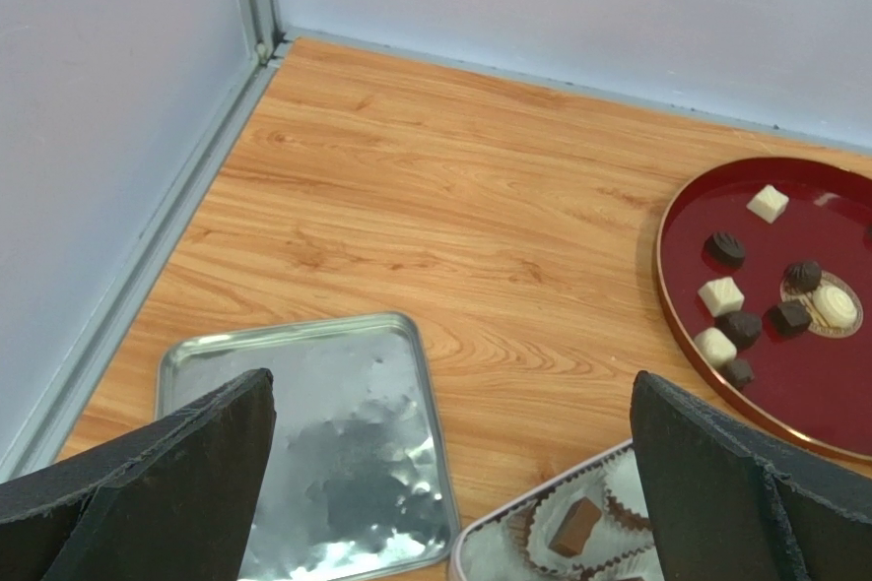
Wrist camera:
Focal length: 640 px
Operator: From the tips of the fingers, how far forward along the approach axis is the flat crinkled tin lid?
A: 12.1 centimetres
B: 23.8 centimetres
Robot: A
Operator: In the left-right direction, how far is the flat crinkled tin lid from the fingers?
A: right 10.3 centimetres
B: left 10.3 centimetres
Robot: B
